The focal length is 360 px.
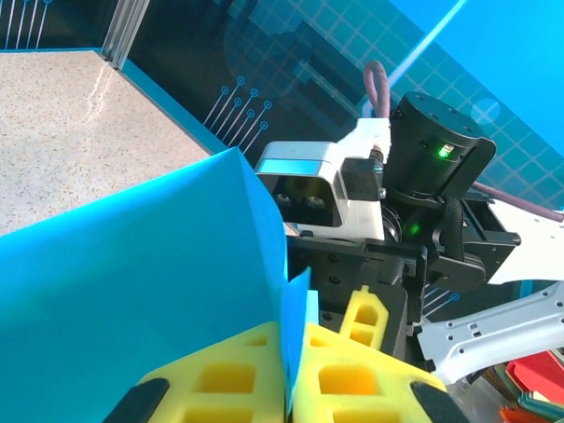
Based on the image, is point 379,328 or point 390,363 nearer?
point 390,363

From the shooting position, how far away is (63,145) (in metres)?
0.530

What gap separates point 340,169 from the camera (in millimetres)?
169

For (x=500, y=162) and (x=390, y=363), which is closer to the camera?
(x=390, y=363)

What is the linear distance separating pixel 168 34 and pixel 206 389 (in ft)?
2.741

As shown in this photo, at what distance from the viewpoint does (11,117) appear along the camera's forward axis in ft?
1.666

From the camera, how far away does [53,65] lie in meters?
0.635

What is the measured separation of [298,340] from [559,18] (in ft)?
2.171

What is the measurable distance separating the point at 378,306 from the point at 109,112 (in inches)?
24.61

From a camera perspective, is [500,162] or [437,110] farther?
[500,162]

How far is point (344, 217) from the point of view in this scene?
183 mm

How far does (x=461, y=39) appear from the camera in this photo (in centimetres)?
56.3

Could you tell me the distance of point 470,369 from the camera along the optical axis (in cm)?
41.3

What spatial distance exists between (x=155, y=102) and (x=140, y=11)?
0.614ft

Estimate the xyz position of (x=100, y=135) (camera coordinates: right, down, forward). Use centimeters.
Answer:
(-29.6, -12.4, 58.8)

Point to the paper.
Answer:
[144, 282]

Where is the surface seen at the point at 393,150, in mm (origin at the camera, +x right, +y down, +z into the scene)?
(73, -40, 237)

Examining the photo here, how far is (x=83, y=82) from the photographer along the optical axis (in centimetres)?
65.2
